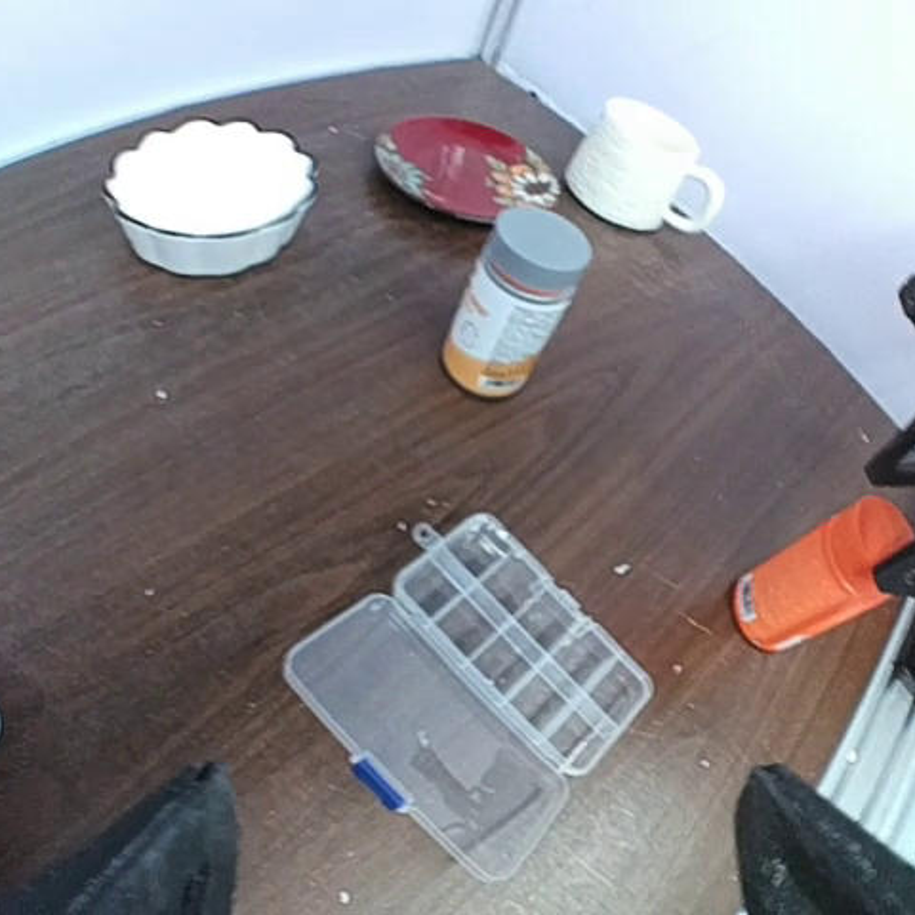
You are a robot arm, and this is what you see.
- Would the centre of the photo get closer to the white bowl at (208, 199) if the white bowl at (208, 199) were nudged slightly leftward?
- No
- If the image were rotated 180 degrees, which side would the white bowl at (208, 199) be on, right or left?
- Right
